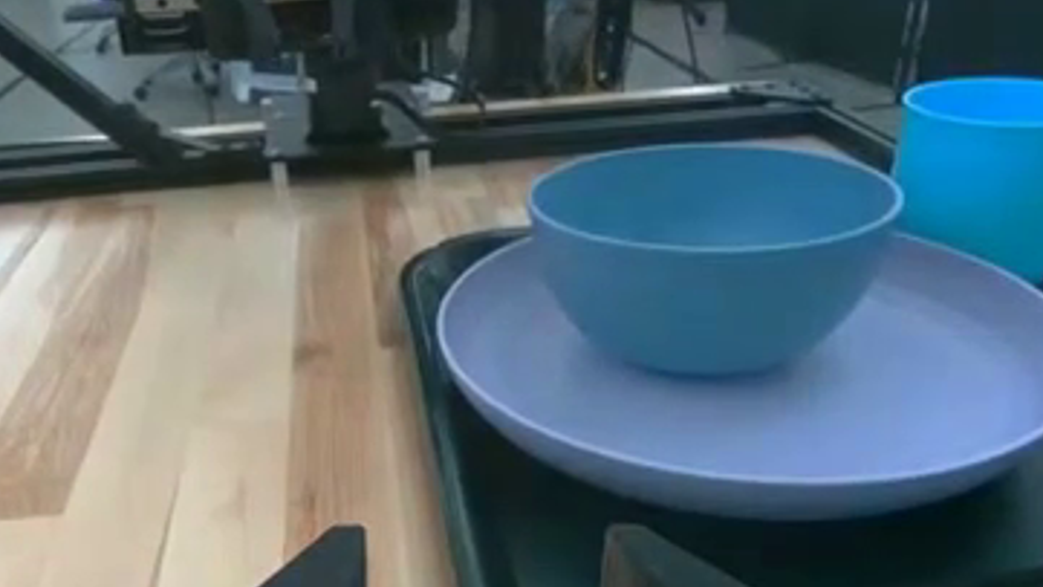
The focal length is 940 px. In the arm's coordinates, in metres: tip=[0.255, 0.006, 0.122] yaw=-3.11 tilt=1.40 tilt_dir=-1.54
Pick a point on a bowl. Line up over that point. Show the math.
Bowl: pixel (717, 276)
Where the gripper would land: below the picture
Error right in the picture ~ 0.102 m
Error up in the picture ~ 0.225 m
Picture right, in the arm's axes = (cos(yaw), sin(yaw)) = (cos(-3.11), sin(-3.11)) = (-1.000, -0.032)
Picture up, in the arm's axes = (-sin(yaw), cos(yaw)) = (0.032, -1.000)
Move = error right * picture right + error up * picture up = 0.102 * (-1.000, -0.032) + 0.225 * (0.032, -1.000) = (-0.095, -0.228) m
Goal = tip + move = (0.255, 0.006) + (-0.095, -0.228) = (0.160, -0.222) m
Length of the move = sqrt((-0.095)**2 + (-0.228)**2) = 0.247 m
Lined up before the move (within 0.02 m)? 0.247 >= 0.02, so no
